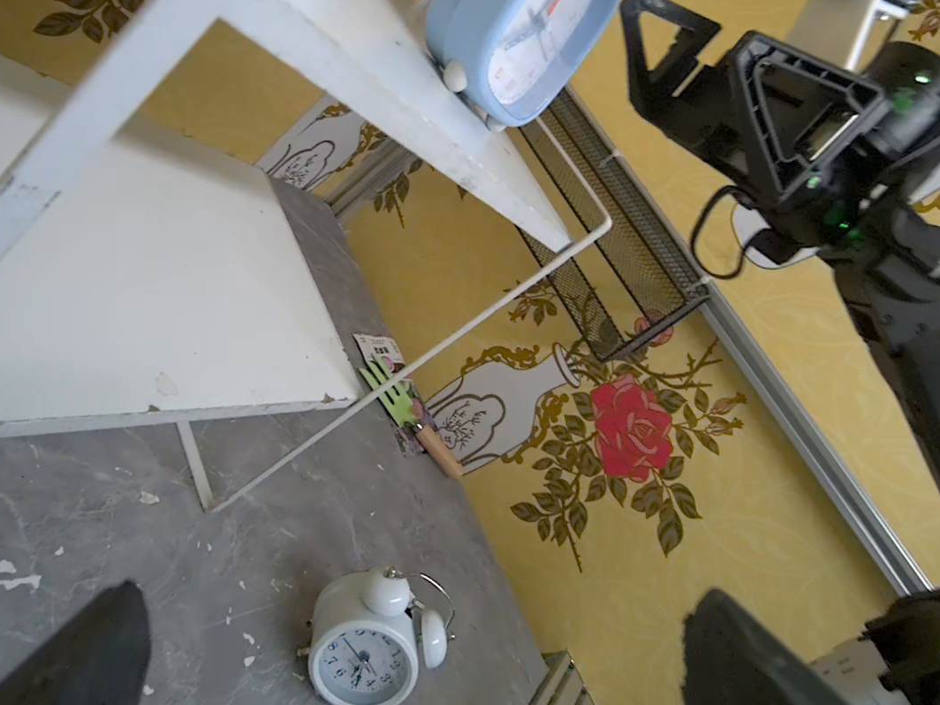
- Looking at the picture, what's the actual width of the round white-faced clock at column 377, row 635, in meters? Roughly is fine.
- I'd say 0.10 meters.
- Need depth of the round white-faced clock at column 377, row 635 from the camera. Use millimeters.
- Somewhere near 432 millimeters.
